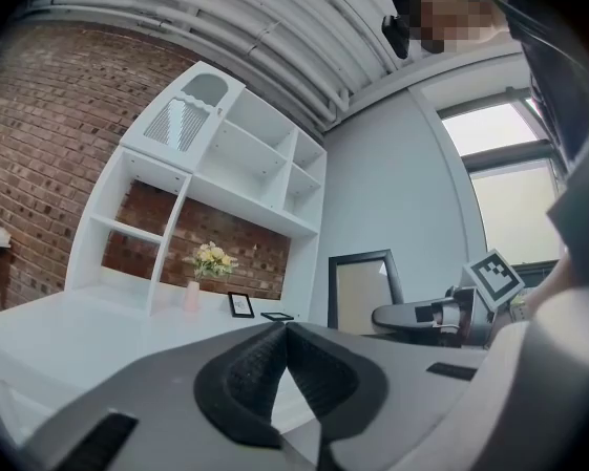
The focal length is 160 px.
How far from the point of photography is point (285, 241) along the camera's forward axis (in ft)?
3.661

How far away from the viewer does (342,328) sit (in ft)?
0.662

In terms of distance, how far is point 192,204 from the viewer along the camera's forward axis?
0.724 meters

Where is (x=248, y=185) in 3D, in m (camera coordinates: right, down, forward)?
(-0.266, -0.296, 0.878)

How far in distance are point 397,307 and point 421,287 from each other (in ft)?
2.466

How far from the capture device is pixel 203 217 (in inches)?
29.77

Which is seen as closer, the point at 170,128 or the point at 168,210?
the point at 170,128

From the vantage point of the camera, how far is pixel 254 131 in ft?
3.029

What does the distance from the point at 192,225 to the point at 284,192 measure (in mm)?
492

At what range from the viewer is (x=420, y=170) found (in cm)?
84.1

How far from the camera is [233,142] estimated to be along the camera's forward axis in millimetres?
696

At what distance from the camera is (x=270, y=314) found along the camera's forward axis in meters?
0.772

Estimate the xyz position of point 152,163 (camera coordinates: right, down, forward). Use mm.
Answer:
(-465, -249, 389)

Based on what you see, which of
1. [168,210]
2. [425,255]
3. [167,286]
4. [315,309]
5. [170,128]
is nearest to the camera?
[170,128]

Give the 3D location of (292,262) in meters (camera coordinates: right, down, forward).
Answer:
(-0.012, 0.169, 0.964)

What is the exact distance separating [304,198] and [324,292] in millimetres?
667

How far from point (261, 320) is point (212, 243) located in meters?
0.418

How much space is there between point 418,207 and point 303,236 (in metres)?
0.713

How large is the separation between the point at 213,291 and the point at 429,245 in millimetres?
1170

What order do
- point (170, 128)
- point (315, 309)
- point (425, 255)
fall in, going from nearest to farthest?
point (170, 128) < point (425, 255) < point (315, 309)

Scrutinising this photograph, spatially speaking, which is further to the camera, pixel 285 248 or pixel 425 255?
pixel 285 248

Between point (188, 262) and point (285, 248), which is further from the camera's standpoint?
point (285, 248)

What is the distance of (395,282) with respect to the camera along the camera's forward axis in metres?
0.216
